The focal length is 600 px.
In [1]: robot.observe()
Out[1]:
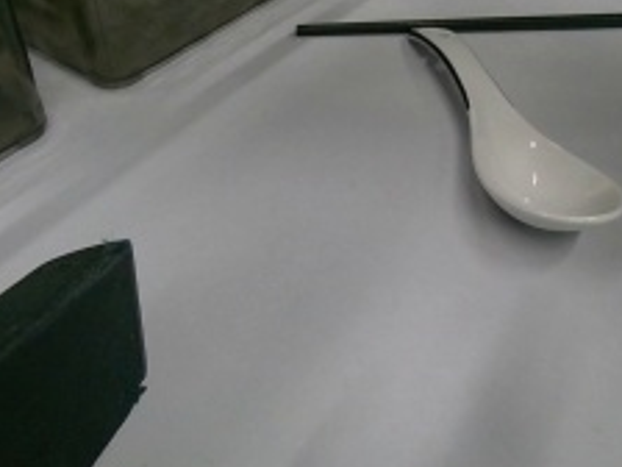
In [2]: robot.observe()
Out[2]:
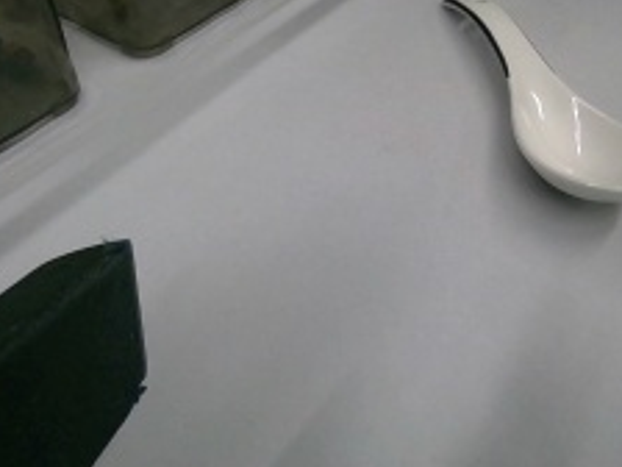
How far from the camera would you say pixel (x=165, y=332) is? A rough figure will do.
0.15 m

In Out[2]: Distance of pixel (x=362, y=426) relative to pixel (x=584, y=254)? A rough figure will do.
0.08 m

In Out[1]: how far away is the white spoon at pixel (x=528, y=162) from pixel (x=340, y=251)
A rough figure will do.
0.07 m

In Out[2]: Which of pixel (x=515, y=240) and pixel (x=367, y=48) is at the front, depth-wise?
Pixel (x=515, y=240)

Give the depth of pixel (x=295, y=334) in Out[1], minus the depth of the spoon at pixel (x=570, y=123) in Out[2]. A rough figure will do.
-0.03 m

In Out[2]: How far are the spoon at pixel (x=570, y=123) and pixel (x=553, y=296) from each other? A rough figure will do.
0.06 m

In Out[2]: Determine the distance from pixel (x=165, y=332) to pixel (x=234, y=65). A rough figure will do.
0.11 m

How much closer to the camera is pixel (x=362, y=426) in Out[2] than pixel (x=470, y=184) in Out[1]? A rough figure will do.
0.06 m

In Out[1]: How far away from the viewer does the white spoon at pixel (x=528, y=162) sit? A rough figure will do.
0.20 m

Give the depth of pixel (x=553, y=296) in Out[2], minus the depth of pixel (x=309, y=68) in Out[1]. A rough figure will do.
-0.08 m

